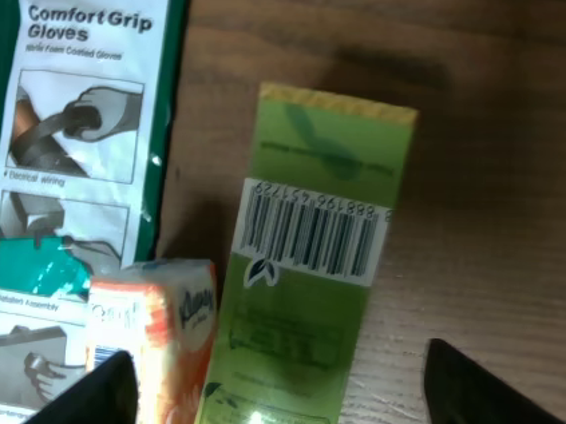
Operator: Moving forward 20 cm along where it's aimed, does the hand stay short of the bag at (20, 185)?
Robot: No.
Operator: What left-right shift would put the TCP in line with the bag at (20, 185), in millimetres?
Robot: left: 97
